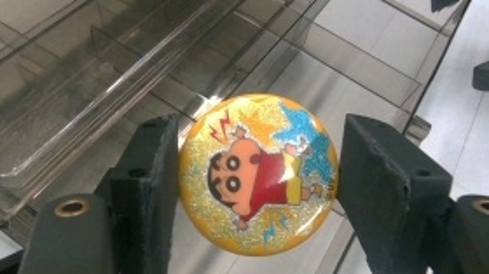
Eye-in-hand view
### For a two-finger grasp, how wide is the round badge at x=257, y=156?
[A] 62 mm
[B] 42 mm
[B]

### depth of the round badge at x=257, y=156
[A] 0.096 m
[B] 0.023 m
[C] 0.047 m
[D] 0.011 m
[A]

